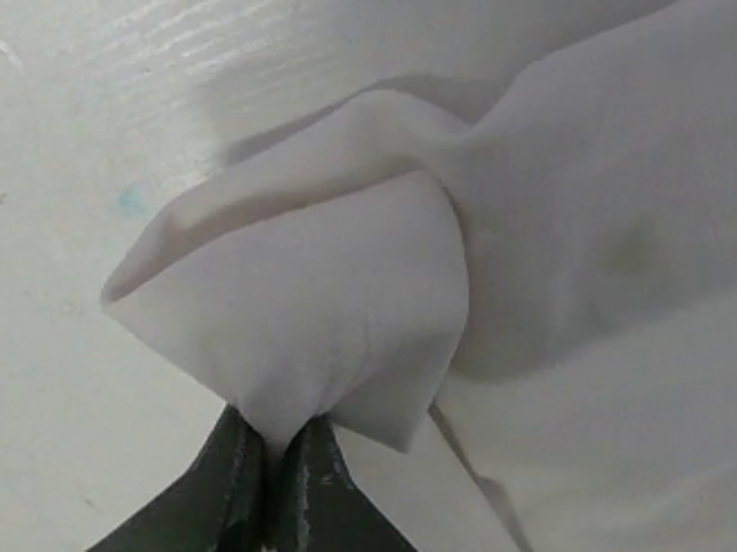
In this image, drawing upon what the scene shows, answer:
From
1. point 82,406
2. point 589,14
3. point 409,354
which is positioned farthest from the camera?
point 82,406

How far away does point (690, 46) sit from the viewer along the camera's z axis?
0.128 meters

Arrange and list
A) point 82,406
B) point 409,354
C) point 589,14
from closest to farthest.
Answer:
point 589,14, point 409,354, point 82,406

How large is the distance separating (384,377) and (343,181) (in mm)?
33

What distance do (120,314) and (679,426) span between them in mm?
103

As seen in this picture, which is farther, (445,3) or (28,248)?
(28,248)

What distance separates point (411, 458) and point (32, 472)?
0.289 feet

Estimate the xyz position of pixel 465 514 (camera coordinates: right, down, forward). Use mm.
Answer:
(20, 49, 179)

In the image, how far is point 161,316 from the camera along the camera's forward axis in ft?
0.469

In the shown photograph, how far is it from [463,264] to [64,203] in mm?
71

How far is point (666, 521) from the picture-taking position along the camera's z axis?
0.177 metres

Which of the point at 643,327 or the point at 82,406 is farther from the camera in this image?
the point at 82,406

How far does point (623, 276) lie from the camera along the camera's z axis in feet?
0.488

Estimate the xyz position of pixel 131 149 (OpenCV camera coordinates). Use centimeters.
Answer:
(-4.0, -2.1, 14.7)

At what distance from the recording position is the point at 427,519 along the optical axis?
0.578ft

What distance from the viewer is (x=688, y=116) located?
0.133 meters

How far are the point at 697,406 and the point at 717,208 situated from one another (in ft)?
0.132

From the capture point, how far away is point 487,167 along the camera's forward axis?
0.142 m

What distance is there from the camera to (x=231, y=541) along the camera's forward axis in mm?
85

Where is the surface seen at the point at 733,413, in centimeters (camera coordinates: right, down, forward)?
(6.5, 2.5, 16.0)

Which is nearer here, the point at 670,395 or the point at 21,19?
the point at 21,19

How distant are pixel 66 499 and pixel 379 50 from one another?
0.127m

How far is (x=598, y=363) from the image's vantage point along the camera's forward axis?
0.159 metres
